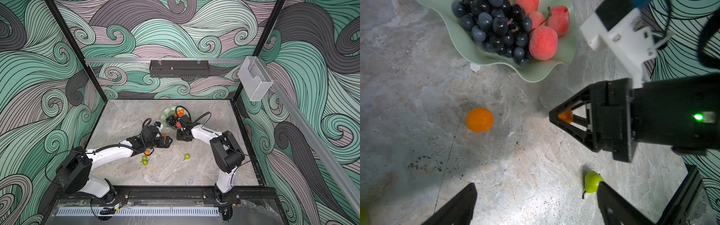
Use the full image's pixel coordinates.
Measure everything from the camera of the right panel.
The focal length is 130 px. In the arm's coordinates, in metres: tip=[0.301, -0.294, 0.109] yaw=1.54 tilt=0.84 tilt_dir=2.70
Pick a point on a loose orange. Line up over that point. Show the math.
Loose orange: at (479, 120)
Spot straight below the gripper: (508, 173)
Offset right in the image ~ -0.044 m
Offset up in the image ~ 0.063 m
Image right, in the arm's axes = (cos(yaw), sin(yaw)) = (cos(1.54), sin(1.54)) = (0.031, 1.000)
Image up, in the arm's axes = (-sin(yaw), cos(yaw)) = (-1.000, 0.031)
Move = offset right * image right + offset up * image up = -0.044 * (0.031, 1.000) + 0.063 * (-1.000, 0.031) = (-0.064, -0.042) m
New position = tip + move = (0.301, -0.294) + (-0.064, -0.042) = (0.237, -0.336) m
Distance to move = sqrt((-0.064)**2 + (-0.042)**2) = 0.077 m
Lined up before the move (within 0.02 m)? 0.077 >= 0.02, so no
